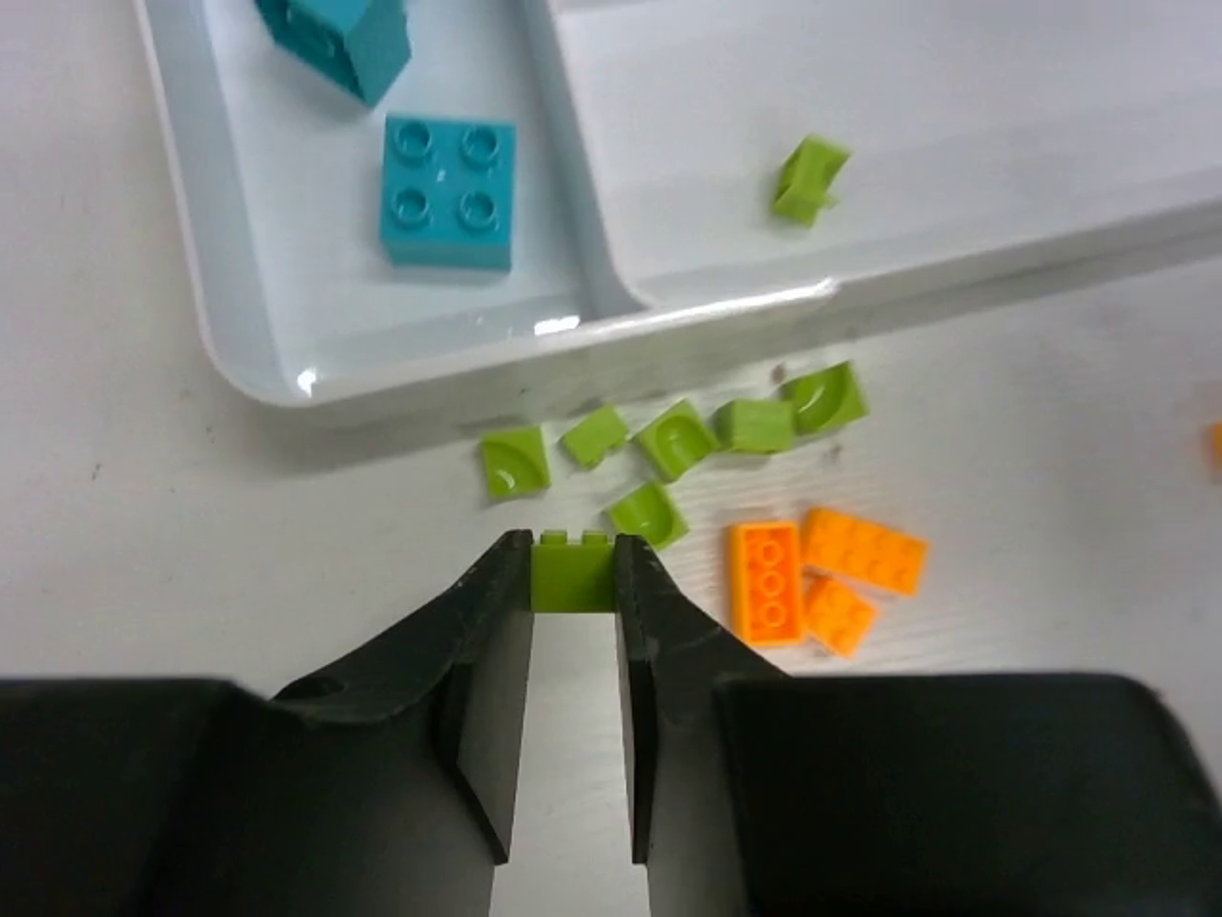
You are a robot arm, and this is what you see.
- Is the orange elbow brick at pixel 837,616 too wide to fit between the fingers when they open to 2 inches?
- No.
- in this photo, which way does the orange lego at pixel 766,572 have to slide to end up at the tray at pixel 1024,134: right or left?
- Right.
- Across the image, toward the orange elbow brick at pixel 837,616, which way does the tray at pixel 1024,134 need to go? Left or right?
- Left.
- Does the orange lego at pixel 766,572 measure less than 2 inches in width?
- Yes.
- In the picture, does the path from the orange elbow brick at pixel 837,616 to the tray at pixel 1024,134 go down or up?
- Up.
